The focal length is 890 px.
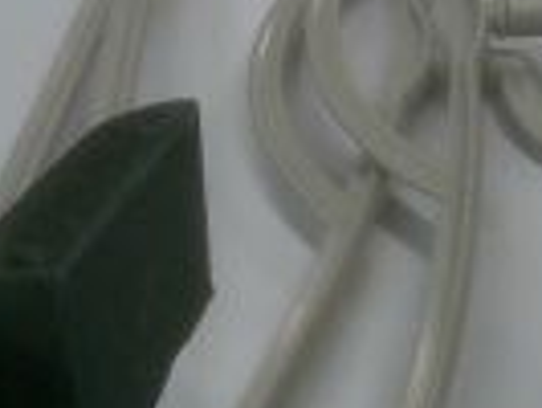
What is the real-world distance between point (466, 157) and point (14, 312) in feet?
0.564

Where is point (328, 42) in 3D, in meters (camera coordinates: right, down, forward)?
(0.017, -0.046, 0.249)

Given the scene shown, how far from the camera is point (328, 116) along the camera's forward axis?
0.837 ft

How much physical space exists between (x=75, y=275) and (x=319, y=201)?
15.7cm

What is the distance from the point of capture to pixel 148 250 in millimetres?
87

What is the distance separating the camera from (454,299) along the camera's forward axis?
0.209 metres

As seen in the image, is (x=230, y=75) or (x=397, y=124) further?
(x=230, y=75)

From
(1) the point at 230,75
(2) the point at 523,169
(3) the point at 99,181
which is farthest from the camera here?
(1) the point at 230,75

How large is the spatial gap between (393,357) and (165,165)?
13.3cm

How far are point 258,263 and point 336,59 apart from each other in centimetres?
6.0

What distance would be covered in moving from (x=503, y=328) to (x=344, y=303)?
39 mm

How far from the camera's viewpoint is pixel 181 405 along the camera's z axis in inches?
8.42

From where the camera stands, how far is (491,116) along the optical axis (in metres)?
0.246

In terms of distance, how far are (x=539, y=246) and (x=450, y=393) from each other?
4.5 centimetres

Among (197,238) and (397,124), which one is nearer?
(197,238)

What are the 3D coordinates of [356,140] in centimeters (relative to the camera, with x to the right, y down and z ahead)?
(2.3, -1.7, 23.1)

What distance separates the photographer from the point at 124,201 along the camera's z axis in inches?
3.23

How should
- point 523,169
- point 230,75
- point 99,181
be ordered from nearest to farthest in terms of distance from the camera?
point 99,181
point 523,169
point 230,75

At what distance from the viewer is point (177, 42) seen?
28.2 centimetres

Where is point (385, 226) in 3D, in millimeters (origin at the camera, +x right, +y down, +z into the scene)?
(30, 6, 231)

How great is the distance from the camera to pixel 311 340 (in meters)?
0.212

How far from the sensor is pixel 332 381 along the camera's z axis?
210mm
